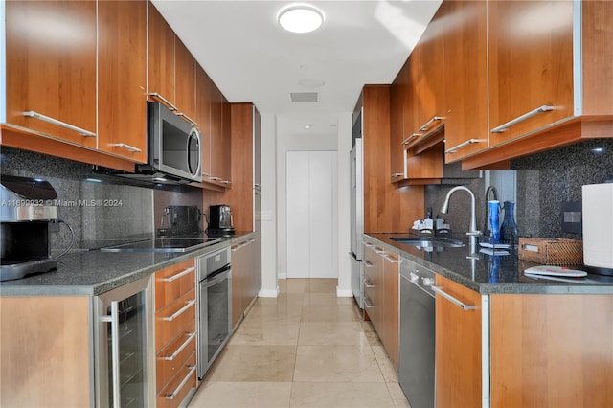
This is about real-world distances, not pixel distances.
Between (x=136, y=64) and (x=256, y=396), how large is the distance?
2071 millimetres

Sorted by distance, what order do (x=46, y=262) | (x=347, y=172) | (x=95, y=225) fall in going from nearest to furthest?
(x=46, y=262) → (x=95, y=225) → (x=347, y=172)

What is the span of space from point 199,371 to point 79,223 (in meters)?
1.15

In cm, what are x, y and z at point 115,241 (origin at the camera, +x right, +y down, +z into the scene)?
(-124, 25, 219)

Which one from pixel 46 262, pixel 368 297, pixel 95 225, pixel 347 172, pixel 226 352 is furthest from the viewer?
pixel 347 172

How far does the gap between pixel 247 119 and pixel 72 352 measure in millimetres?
3404

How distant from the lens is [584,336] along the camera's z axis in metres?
1.02

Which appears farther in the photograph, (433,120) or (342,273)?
(342,273)

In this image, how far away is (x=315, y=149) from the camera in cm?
573

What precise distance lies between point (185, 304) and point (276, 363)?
946 millimetres

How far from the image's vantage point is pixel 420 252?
1.86 metres

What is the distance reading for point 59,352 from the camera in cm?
110

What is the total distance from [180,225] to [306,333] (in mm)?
1540

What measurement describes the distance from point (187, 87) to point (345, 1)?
4.52 feet

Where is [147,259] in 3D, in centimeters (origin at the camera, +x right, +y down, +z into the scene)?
(-78, 27, 165)

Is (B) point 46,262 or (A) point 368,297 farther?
(A) point 368,297

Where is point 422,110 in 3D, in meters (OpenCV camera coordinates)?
(0.85, -0.69, 2.47)

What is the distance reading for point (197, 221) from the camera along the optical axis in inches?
142

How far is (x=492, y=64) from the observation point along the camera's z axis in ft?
4.93

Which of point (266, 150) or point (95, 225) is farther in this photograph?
point (266, 150)

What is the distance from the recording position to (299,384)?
7.13 ft

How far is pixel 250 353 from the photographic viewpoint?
2.64 m

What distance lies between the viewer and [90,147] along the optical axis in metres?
1.52
